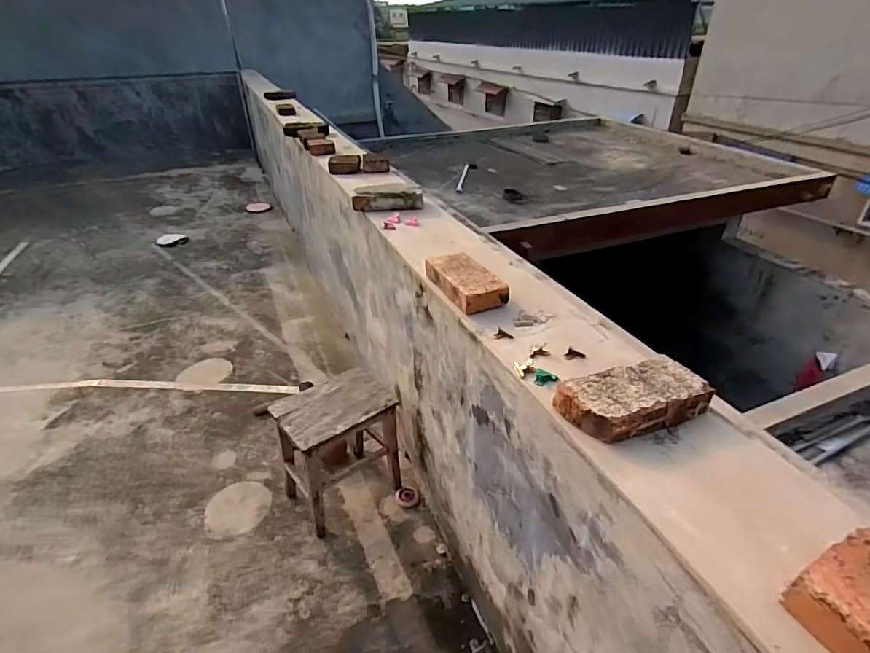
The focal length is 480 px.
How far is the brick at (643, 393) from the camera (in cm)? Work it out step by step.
Edge pixels: (565, 420), (705, 380)
Physical size ≈ 23.6 cm
Apparent size = √((705 − 565)² + (420 − 380)²) = 146 px
Depth = focal length × physical size ÷ apparent size = 480 × 23.6 ÷ 146 = 77.6 cm
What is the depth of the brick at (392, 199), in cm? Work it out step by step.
Edge pixels: (351, 199), (423, 195)
Physical size ≈ 24.6 cm
Apparent size = √((423 − 351)² + (199 − 195)²) = 72 px
Depth = focal length × physical size ÷ apparent size = 480 × 24.6 ÷ 72 = 164.0 cm
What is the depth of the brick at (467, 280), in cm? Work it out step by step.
Edge pixels: (432, 257), (495, 308)
Physical size ≈ 19.4 cm
Apparent size = √((495 − 432)² + (308 − 257)²) = 81 px
Depth = focal length × physical size ÷ apparent size = 480 × 19.4 ÷ 81 = 115.0 cm
